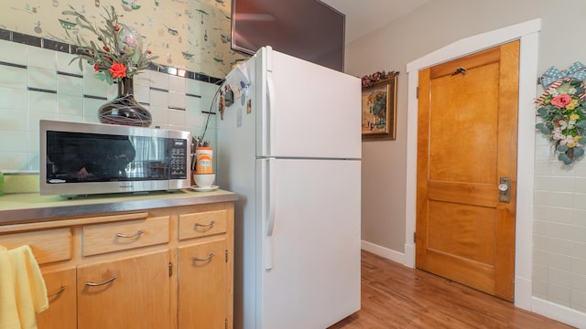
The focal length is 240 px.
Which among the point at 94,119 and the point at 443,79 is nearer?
the point at 94,119

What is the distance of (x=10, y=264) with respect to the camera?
68cm

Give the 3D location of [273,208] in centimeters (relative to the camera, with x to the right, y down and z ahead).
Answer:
(-10, 22, 120)

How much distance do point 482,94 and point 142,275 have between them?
8.86ft

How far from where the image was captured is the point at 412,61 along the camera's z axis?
2.50 meters

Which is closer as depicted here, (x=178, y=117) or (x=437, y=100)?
(x=178, y=117)

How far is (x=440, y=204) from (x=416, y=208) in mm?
242

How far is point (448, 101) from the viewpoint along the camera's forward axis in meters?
2.25

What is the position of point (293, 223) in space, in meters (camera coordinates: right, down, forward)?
(0.00, 0.32, 1.32)

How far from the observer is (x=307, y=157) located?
53.5 inches

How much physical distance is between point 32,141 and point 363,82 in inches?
118

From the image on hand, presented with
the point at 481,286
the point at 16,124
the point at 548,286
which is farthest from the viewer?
the point at 481,286

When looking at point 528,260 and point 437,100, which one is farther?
point 437,100

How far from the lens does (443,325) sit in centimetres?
161

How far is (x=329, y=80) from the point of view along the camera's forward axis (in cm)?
146

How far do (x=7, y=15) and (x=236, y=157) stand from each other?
135 centimetres

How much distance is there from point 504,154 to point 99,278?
2678 millimetres

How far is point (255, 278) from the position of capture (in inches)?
49.7

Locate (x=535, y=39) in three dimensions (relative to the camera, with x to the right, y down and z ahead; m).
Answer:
(1.76, -0.91, 1.74)

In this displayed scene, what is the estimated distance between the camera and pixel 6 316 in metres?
0.66

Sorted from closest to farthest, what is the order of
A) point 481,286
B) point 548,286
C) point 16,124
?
point 16,124
point 548,286
point 481,286

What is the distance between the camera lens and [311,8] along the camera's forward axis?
79.4 inches

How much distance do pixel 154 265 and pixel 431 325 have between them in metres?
1.76
